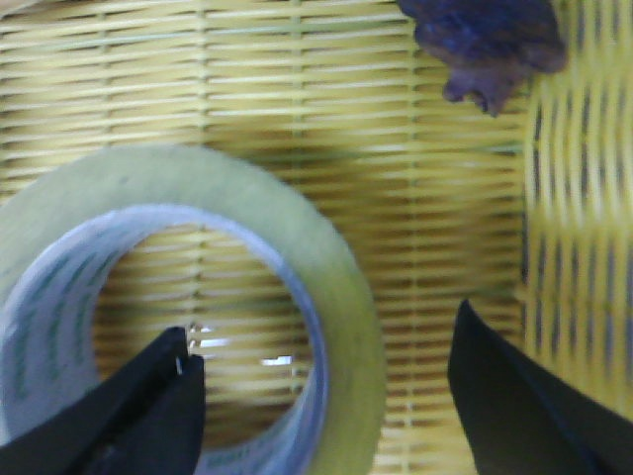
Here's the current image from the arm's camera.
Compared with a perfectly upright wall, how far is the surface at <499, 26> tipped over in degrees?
about 63 deg
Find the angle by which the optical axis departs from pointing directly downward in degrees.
about 3 deg
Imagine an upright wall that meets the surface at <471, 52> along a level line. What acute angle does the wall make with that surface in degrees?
about 51 deg
